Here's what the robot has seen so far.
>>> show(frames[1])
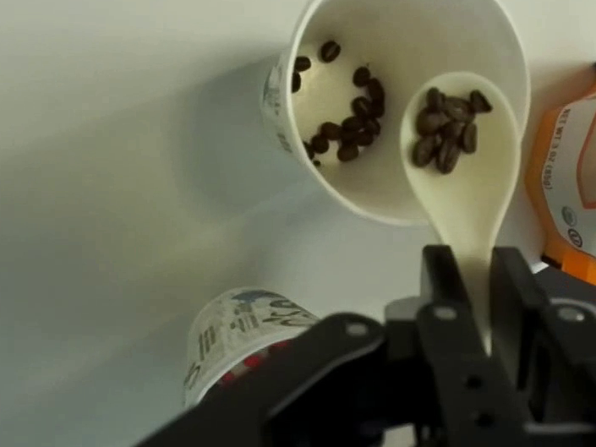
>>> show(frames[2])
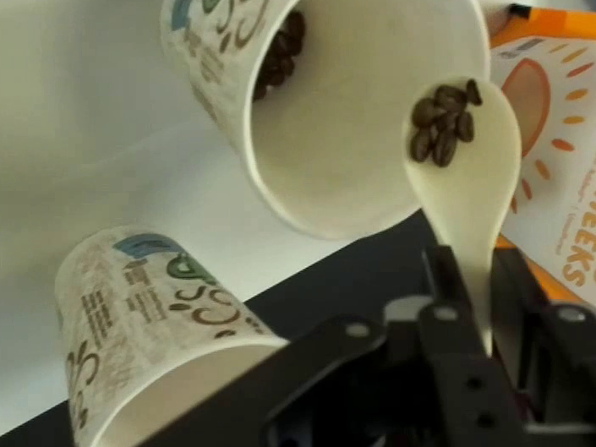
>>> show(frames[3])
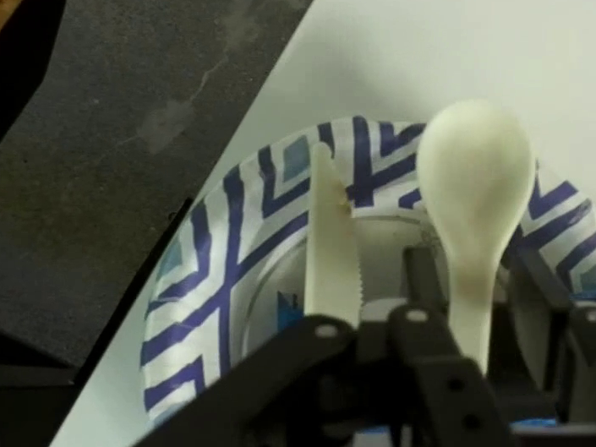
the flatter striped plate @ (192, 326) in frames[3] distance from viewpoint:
0.188 m
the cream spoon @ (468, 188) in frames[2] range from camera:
0.175 m
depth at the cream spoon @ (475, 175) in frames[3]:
0.177 m
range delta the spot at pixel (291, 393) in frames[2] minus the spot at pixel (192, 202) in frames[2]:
-0.202 m
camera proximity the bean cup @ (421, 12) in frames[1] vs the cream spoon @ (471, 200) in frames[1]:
the cream spoon
